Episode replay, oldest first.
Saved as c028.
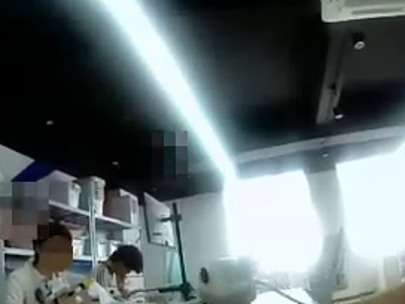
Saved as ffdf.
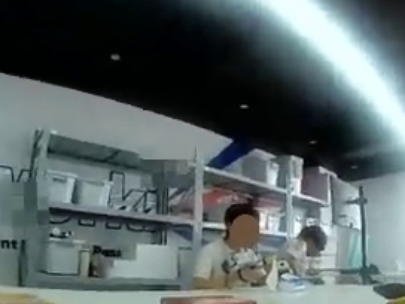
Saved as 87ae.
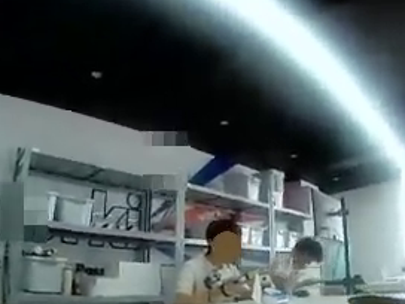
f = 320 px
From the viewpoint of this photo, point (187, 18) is 8 ft away.
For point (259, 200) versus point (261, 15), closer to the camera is point (261, 15).
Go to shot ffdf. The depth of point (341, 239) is 7 ft.
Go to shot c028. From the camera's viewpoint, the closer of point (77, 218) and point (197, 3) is point (197, 3).
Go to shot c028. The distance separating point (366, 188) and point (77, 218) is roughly 14 ft.
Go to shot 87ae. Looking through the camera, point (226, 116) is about 12 ft away.
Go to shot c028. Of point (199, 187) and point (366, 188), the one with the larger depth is point (199, 187).
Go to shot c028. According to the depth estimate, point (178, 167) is 17 ft from the camera.
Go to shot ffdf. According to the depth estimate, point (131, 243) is 10 ft from the camera.
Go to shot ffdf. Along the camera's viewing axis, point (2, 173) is 8 ft out.
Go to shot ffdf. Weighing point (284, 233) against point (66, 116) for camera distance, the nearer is point (66, 116).
